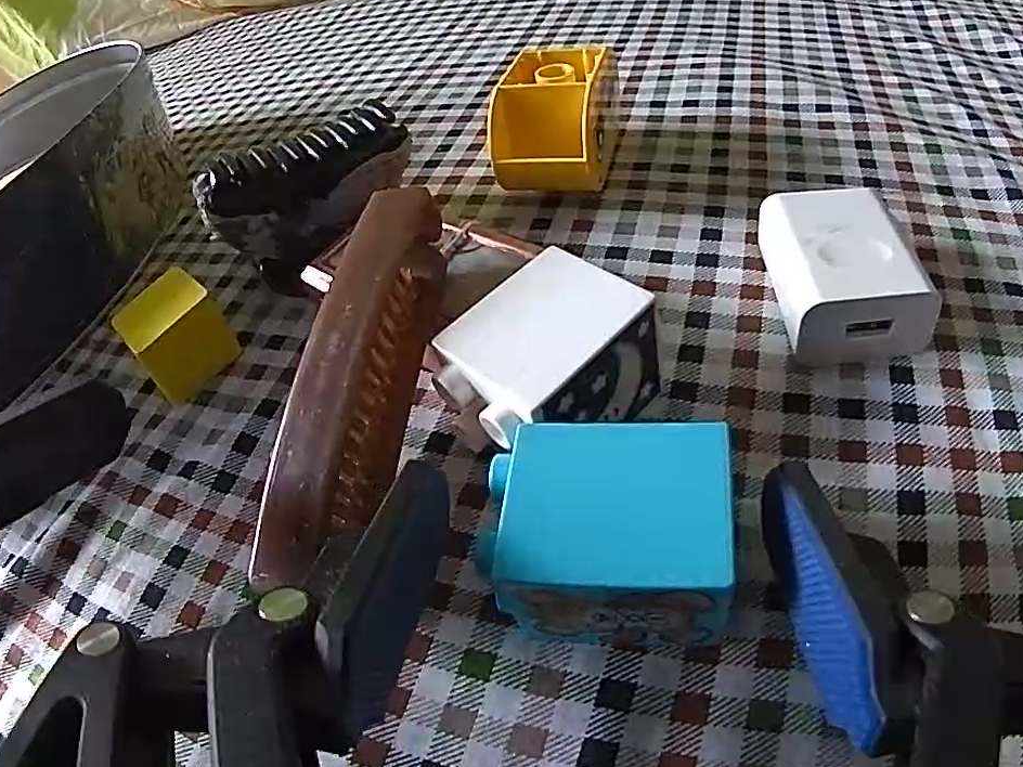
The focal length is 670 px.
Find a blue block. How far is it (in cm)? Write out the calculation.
Position in the image: (608, 541)
Edge pixels: (493, 534), (734, 534)
Apparent size = 734 − 493 = 241 px
Physical size ≈ 3.8 cm
Distance = focal length × physical size / apparent size = 670 × 3.8 / 241 = 10.6 cm
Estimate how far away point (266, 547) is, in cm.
11.0
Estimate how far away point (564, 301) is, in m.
0.141
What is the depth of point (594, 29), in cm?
34.2
